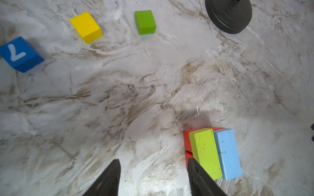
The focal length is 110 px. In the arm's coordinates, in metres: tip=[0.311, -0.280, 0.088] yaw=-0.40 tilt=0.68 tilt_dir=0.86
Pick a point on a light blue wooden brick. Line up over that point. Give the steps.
Light blue wooden brick: at (227, 153)
Going straight down, the gripper lands at: (141, 148)
Error right in the image ~ 0.114 m
Error up in the image ~ -0.004 m
Image right, in the arm's axes = (cos(yaw), sin(yaw)) = (cos(-0.40), sin(-0.40)) = (0.921, -0.389)
Image up, in the arm's axes = (-sin(yaw), cos(yaw)) = (0.389, 0.921)
Move = error right * image right + error up * image up = 0.114 * (0.921, -0.389) + (-0.004) * (0.389, 0.921) = (0.103, -0.048) m
Goal = tip + move = (0.311, -0.280) + (0.103, -0.048) = (0.414, -0.328) m
Length of the move = sqrt(0.103**2 + (-0.048)**2) = 0.114 m
Lined up to begin with (within 0.02 m)? 0.114 >= 0.02, so no
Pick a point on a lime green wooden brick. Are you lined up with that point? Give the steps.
Lime green wooden brick: at (205, 153)
Going straight down, the gripper lands at: (141, 148)
Error right in the image ~ 0.079 m
Error up in the image ~ -0.001 m
Image right, in the arm's axes = (cos(yaw), sin(yaw)) = (cos(-0.40), sin(-0.40)) = (0.921, -0.389)
Image up, in the arm's axes = (-sin(yaw), cos(yaw)) = (0.389, 0.921)
Move = error right * image right + error up * image up = 0.079 * (0.921, -0.389) + (-0.001) * (0.389, 0.921) = (0.072, -0.032) m
Goal = tip + move = (0.311, -0.280) + (0.072, -0.032) = (0.383, -0.312) m
Length of the move = sqrt(0.072**2 + (-0.032)**2) = 0.079 m
Lined up (within 0.02 m)? 0.079 >= 0.02, so no
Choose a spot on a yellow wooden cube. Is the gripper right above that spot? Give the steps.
Yellow wooden cube: at (86, 27)
Going straight down, the gripper lands at: (141, 148)
Error right in the image ~ -0.086 m
Error up in the image ~ 0.165 m
Image right, in the arm's axes = (cos(yaw), sin(yaw)) = (cos(-0.40), sin(-0.40)) = (0.921, -0.389)
Image up, in the arm's axes = (-sin(yaw), cos(yaw)) = (0.389, 0.921)
Move = error right * image right + error up * image up = -0.086 * (0.921, -0.389) + 0.165 * (0.389, 0.921) = (-0.015, 0.185) m
Goal = tip + move = (0.311, -0.280) + (-0.015, 0.185) = (0.296, -0.095) m
Length of the move = sqrt((-0.015)**2 + 0.185**2) = 0.186 m
Lined up (within 0.02 m)? 0.186 >= 0.02, so no
